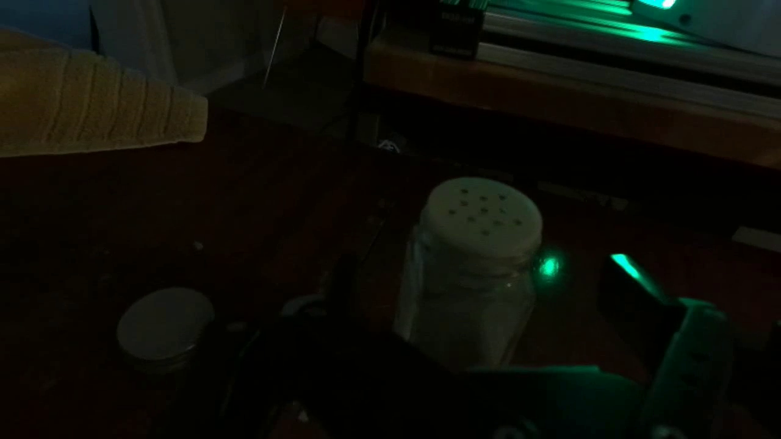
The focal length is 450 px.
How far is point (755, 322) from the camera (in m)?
0.270
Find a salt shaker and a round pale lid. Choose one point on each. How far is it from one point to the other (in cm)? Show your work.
Salt shaker: pixel (476, 274), depth ≈ 14.4 cm
Round pale lid: pixel (166, 324), depth ≈ 21.7 cm
Offset across the image ≈ 14.1 cm
Depth offset = 21.7 − 14.4 = 7.3 cm
Distance = √(offset across the image² + depth offset²) = √(14.1² + 7.3²) = 15.9 cm
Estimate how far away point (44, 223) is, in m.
0.275
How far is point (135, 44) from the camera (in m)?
1.795
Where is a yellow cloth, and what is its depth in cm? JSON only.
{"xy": [97, 106], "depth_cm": 36.4}
